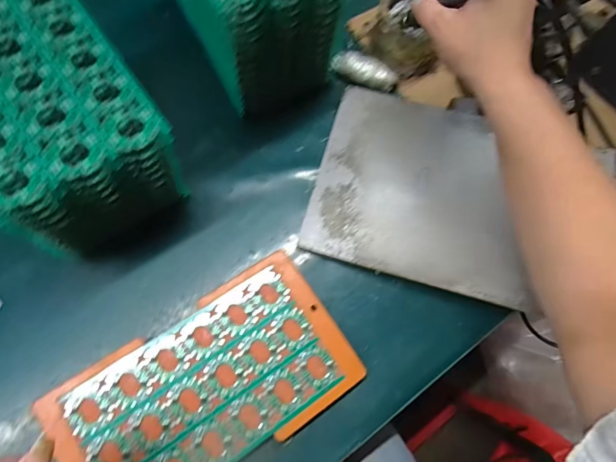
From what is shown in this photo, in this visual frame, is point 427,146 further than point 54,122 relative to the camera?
Yes

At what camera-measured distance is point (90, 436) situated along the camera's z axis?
0.30 m

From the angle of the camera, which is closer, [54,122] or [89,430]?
[54,122]

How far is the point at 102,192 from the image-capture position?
28.8 centimetres

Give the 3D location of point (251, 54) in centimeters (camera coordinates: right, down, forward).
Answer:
(-5.1, -16.1, 33.9)

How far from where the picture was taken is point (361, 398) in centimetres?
33.1

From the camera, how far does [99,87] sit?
0.885 ft

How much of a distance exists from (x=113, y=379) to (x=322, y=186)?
25.8 centimetres

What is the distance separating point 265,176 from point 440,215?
0.617ft

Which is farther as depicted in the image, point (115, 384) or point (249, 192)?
point (249, 192)

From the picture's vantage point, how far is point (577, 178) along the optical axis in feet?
0.85

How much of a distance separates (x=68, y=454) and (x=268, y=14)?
0.38 metres

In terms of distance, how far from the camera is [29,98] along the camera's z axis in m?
0.26

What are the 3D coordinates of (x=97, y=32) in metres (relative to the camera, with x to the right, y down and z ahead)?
(-0.160, -0.151, 0.288)

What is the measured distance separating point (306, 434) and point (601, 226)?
0.917 feet

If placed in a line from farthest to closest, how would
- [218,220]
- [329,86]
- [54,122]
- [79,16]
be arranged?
[329,86], [218,220], [79,16], [54,122]

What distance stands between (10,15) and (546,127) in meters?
0.41

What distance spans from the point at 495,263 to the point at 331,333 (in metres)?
0.17

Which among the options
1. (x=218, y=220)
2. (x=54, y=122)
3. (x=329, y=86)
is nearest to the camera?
(x=54, y=122)

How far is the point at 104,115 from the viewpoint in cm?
26.0

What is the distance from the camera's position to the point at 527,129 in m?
0.27

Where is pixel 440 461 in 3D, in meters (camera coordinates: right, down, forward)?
(0.344, 0.593, 0.943)

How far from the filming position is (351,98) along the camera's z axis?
0.42m
